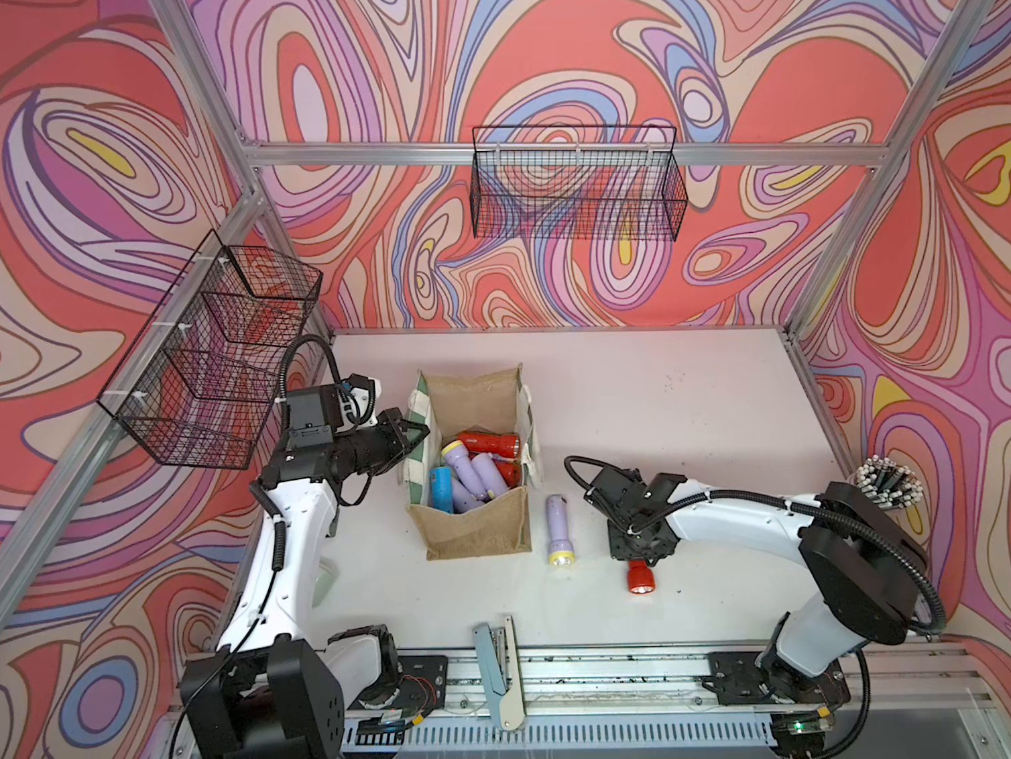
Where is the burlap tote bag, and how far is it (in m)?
(470, 480), 0.897 m
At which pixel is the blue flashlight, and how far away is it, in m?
(441, 485), 0.856 m
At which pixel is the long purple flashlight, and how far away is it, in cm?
(481, 470), 88.6 cm
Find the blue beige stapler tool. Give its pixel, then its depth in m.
(498, 646), 0.762 m
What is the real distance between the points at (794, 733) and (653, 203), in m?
0.939
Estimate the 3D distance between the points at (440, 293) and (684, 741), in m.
0.977
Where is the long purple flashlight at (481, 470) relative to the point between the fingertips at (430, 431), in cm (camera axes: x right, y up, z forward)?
7.3, -8.0, 9.2
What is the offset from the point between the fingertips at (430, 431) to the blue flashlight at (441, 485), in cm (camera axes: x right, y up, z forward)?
0.6, -10.1, 6.1
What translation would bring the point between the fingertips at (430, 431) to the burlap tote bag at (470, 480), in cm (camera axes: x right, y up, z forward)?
5.1, -10.1, 10.2
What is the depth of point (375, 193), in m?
0.985
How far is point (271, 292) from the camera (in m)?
1.008
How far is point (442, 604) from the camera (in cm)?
128.0
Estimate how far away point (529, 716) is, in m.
0.725
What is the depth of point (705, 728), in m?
0.716
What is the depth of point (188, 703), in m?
0.376
